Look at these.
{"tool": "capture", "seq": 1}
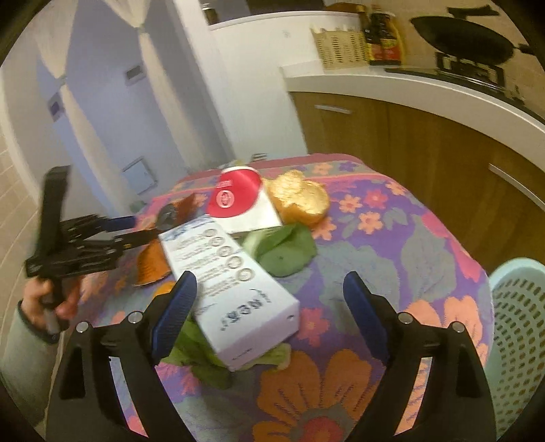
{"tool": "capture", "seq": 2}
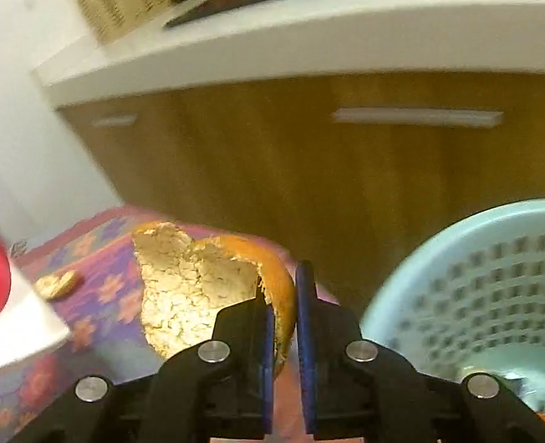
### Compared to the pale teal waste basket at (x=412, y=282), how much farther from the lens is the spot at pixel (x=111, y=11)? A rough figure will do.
384 mm

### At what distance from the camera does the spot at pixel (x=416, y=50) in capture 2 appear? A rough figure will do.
246 mm

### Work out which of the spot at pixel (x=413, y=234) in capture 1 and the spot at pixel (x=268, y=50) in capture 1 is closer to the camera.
the spot at pixel (x=413, y=234) in capture 1

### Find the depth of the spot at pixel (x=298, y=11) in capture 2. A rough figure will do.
303 mm

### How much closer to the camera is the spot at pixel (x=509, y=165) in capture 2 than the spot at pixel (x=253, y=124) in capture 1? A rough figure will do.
352 mm

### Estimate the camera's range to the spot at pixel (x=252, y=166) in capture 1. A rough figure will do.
362 mm

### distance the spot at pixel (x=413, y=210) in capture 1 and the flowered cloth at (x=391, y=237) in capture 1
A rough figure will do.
47 mm

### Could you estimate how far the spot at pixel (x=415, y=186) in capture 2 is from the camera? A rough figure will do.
366 mm

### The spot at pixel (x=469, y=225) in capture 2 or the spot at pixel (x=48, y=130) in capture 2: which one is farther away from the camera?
the spot at pixel (x=48, y=130) in capture 2

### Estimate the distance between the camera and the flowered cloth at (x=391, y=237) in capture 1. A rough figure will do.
170 mm

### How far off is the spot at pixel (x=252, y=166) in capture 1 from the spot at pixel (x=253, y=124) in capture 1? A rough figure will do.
356 mm

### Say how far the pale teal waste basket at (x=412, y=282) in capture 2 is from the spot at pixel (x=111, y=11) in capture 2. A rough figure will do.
742 mm

